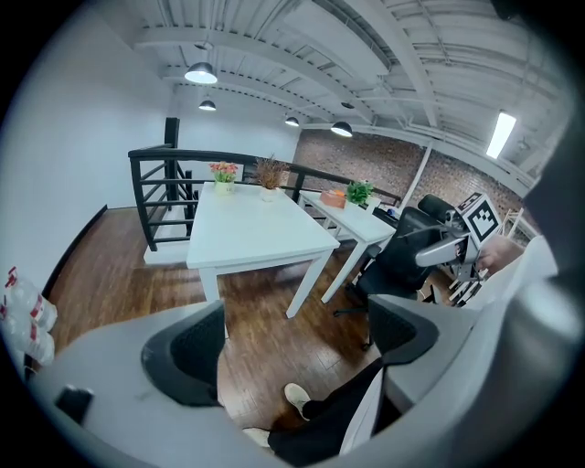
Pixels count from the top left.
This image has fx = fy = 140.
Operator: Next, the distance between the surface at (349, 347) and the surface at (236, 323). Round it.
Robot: Best guess: 93 centimeters.
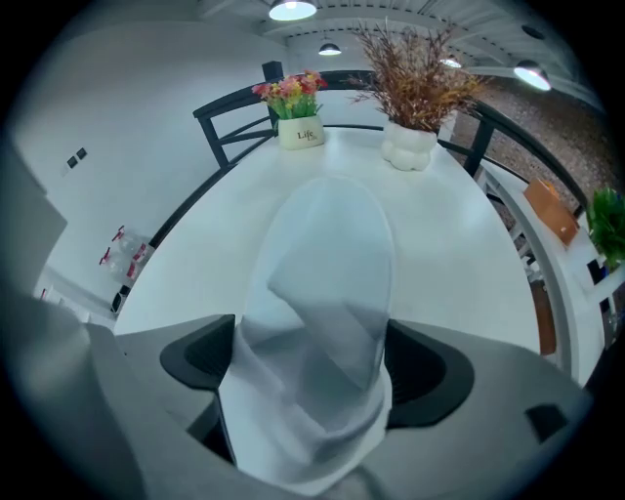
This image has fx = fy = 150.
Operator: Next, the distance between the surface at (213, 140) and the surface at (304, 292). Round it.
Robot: Best guess: 111 centimeters.
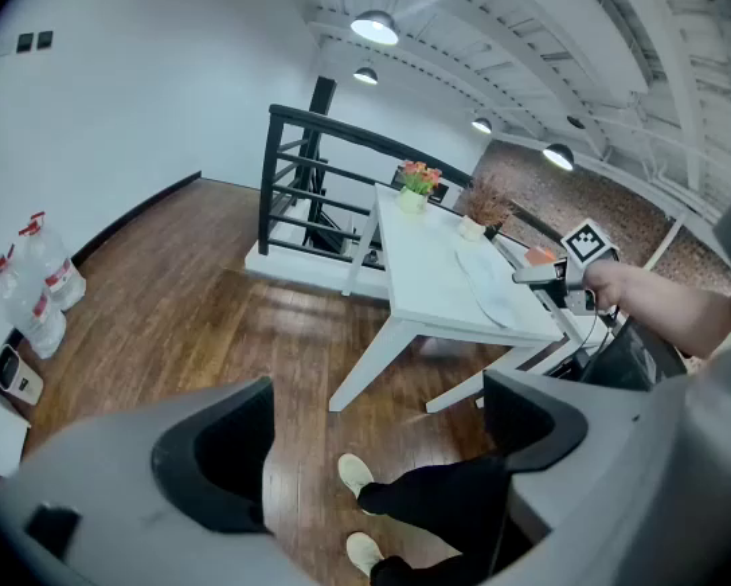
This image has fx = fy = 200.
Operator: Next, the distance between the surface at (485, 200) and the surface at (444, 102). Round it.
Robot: Best guess: 614 centimeters.
